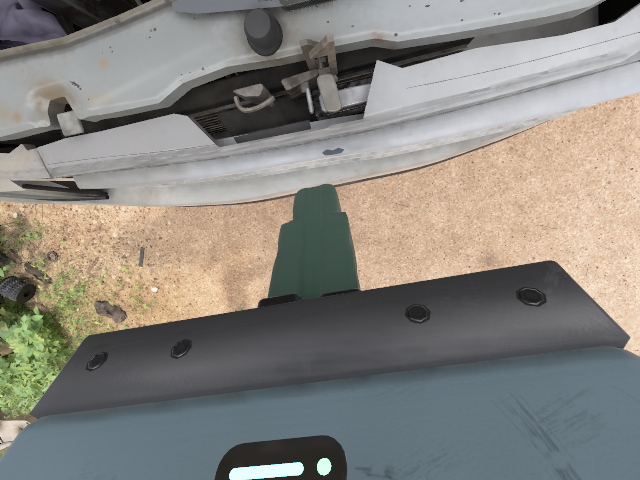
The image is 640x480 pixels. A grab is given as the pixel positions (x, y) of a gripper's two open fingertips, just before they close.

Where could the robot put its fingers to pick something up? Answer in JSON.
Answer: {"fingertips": [[241, 54], [288, 14]]}

